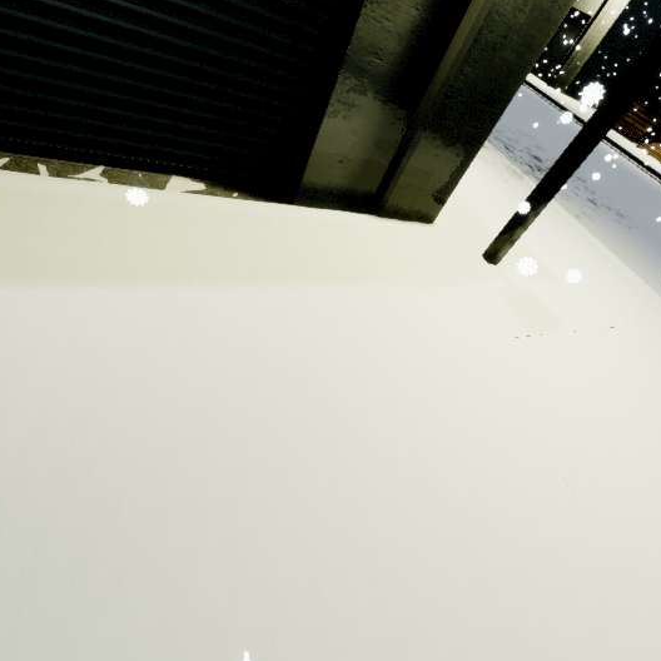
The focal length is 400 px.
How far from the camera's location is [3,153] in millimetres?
3460

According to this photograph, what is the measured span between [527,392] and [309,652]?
2803mm

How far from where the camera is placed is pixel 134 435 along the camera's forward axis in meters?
2.22

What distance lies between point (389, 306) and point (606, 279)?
4834 mm

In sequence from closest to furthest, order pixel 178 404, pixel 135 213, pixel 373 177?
pixel 178 404 < pixel 135 213 < pixel 373 177

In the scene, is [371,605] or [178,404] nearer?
[371,605]

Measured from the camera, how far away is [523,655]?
7.21 feet

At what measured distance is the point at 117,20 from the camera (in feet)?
9.96

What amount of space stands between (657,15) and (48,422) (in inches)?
1608

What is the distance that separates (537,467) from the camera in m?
3.11

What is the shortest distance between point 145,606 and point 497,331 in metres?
3.70

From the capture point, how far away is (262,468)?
2359 millimetres

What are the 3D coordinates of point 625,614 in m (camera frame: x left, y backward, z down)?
(-1.91, -2.57, 1.83)

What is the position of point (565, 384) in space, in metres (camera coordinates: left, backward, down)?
(-2.39, -3.99, 0.55)

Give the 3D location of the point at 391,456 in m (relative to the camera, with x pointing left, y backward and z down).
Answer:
(-0.42, -2.73, 0.85)

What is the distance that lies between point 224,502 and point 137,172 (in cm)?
332

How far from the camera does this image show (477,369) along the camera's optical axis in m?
3.64

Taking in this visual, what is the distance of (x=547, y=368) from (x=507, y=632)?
2555 millimetres

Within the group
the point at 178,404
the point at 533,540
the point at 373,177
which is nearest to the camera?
the point at 178,404

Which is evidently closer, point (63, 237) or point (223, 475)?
point (223, 475)

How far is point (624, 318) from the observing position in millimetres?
5652

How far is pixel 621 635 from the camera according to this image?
8.08 ft

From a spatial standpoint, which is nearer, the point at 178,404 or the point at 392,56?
the point at 178,404
